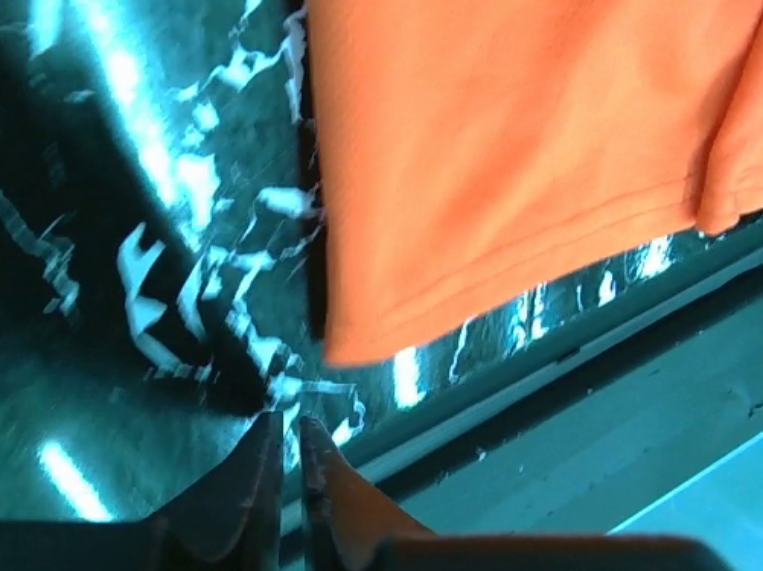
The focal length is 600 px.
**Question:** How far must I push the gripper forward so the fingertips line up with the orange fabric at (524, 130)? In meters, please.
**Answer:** 0.045

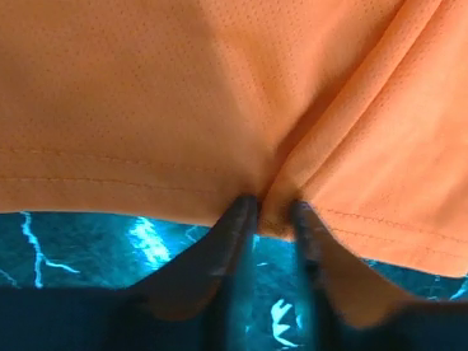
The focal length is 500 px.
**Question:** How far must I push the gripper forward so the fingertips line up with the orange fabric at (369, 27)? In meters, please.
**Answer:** 0.033

